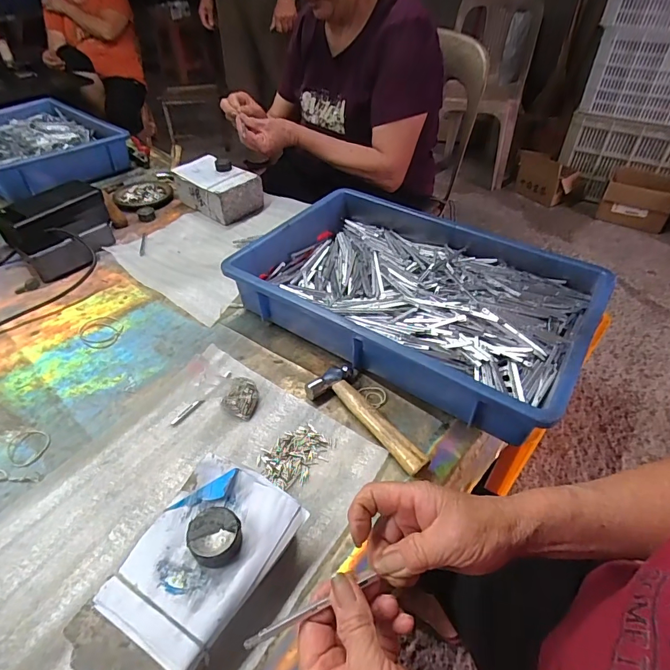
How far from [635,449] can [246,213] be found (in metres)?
1.017

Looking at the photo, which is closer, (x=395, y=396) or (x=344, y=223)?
(x=395, y=396)

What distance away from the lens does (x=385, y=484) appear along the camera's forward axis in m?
0.302

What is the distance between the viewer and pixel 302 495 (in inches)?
15.91

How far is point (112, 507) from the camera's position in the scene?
377mm

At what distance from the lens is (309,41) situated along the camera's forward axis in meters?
0.827

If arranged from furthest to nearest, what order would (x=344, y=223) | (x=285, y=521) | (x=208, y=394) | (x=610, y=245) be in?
(x=610, y=245) > (x=344, y=223) > (x=208, y=394) > (x=285, y=521)

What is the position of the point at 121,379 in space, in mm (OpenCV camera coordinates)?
(-256, 53, 502)

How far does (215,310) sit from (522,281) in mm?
417

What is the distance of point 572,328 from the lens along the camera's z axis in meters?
0.497

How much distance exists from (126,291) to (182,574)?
0.437 m

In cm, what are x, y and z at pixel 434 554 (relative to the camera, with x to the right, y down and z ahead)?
(6.5, 14.3, 27.3)

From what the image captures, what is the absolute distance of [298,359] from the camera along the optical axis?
527 millimetres

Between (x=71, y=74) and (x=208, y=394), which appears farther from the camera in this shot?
(x=71, y=74)

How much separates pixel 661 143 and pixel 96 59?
226.6 centimetres

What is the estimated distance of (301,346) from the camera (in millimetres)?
543

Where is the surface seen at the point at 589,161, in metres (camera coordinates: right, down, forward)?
(0.959, -0.655, 1.573)

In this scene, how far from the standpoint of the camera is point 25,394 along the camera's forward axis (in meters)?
0.478

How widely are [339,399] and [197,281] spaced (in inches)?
11.25

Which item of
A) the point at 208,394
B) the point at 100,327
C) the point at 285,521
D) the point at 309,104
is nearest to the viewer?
the point at 285,521

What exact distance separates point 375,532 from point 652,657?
0.161 m

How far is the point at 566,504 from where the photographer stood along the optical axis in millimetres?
296

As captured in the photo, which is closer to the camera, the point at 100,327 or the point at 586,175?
the point at 100,327
